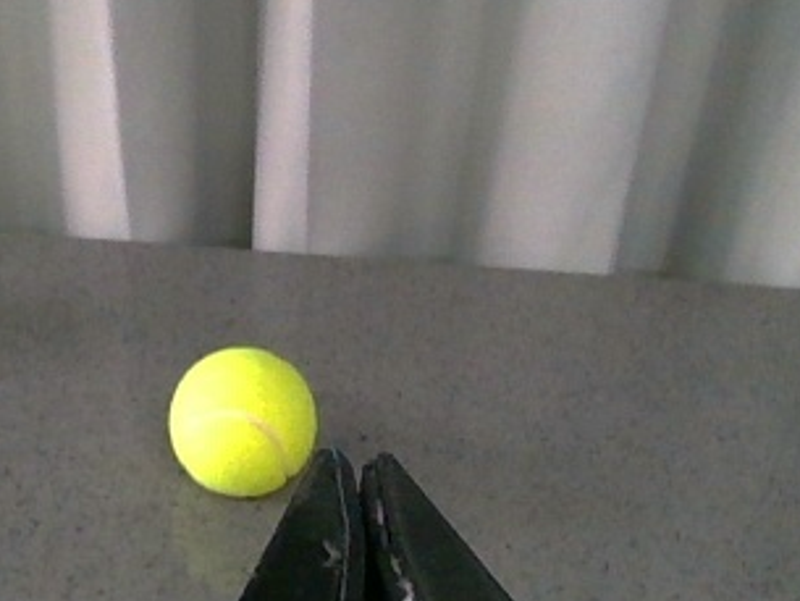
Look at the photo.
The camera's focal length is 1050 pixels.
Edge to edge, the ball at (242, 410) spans 6.6 centimeters.
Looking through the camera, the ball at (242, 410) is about 45.5 centimeters away.
